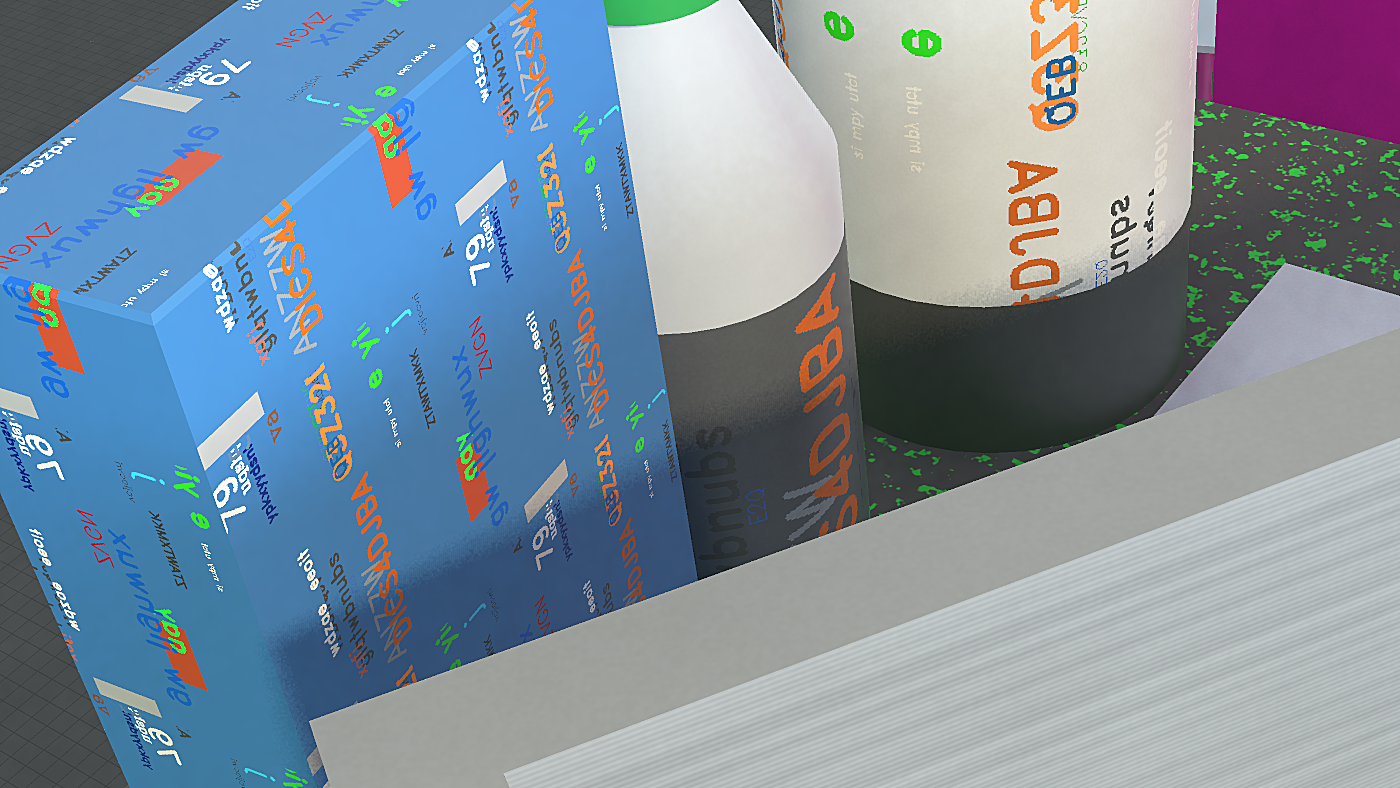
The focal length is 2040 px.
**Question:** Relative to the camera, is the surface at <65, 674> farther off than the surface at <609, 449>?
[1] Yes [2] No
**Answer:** [1]

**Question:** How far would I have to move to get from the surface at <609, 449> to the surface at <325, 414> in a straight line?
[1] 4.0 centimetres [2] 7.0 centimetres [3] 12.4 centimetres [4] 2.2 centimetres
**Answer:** [2]

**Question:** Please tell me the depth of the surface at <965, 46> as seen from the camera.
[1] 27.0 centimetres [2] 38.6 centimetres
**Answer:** [2]

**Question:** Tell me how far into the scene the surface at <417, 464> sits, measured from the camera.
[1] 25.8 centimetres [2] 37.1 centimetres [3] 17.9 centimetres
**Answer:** [1]

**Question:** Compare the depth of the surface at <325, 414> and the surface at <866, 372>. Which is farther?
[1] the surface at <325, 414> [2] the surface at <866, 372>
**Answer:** [2]

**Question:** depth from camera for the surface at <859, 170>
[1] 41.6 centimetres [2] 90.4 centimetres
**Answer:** [1]

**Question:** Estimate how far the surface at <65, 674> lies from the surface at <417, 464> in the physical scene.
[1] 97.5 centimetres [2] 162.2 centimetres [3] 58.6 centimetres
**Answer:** [2]

